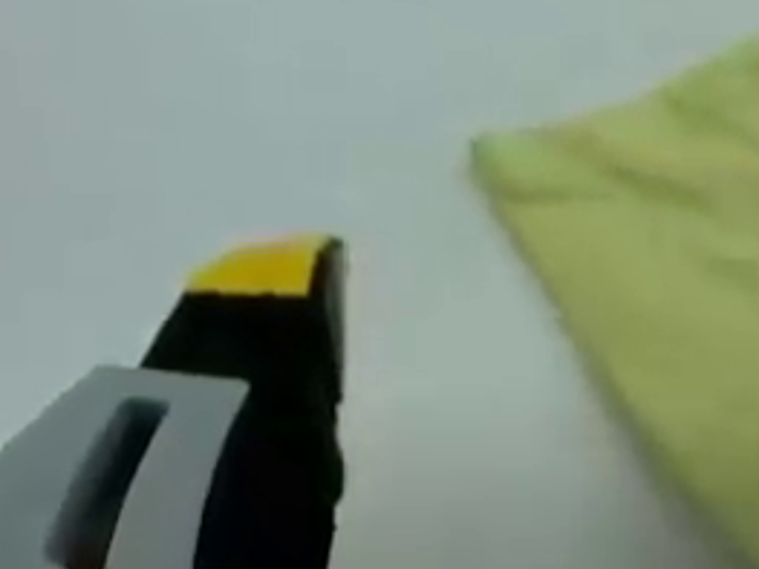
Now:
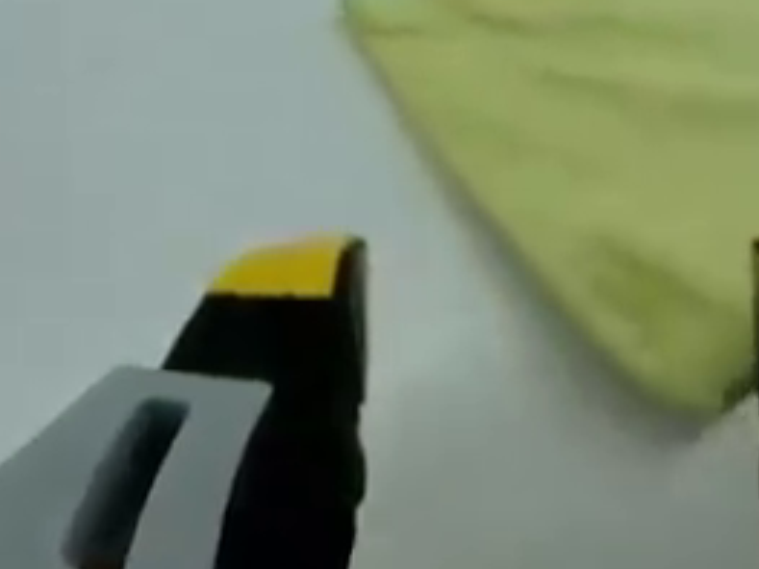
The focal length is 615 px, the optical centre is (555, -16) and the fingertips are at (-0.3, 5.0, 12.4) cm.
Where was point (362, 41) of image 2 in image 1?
[499, 205]
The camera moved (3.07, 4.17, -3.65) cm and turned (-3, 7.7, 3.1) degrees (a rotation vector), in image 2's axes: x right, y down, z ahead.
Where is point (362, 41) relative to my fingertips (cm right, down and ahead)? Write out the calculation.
In image 1: (499, 205)
Lens distortion: small
With the camera's turn undone = (499, 205) rotated by (3, -7.7, -3.1) degrees = (427, 178)
Shift in y = 178 - 41 = 137 px
Pixels from centre = 178 - (-16) = 194 px
Depth = (focal length · move down - pixels from centre · move ahead) / shift = (615 · 4.17 - 194 · (-3.65)) / 137 = (2564.55 - (-708.1)) / 137 = 3272.65 / 137 = 23.9 cm
Right of the camera ≈ -7.8 cm
Down from the camera ≈ 2.3 cm
Offset = (right, down, depth) - fingertips = (-7.8, 2.3, 23.9) - (-0.3, 5.0, 12.4) = (-7.5, -2.7, 11.5) cm
Between the fingers? no
